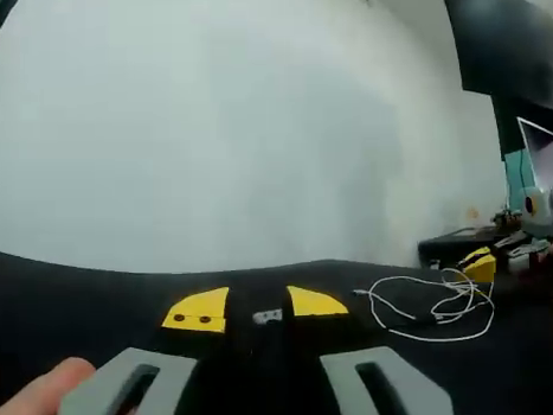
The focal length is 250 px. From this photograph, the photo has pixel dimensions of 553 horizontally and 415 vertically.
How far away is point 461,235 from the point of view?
119.1cm

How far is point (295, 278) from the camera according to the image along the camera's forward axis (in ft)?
1.893

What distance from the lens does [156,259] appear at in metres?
0.540

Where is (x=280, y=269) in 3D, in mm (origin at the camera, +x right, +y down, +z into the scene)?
(11, 168, 663)

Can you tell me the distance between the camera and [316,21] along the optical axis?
837 mm

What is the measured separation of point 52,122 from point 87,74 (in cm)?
15.3

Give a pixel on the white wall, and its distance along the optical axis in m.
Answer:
[224, 107], 0.632 m

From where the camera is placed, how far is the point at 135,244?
51.3 cm

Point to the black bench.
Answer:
(46, 297)

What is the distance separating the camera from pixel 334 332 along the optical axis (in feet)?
0.245

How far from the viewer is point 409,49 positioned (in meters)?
1.302

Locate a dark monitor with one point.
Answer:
(508,48)

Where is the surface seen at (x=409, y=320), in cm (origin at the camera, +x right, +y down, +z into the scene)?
(18.1, 15.8, 28.2)

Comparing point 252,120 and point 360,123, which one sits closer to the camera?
point 252,120

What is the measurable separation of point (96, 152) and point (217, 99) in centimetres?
34.9

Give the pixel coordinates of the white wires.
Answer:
[435,302]

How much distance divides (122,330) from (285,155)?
0.624 meters

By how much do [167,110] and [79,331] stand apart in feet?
1.742

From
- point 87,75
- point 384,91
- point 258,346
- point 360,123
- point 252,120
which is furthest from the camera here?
point 384,91

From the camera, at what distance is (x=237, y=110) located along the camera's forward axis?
653mm
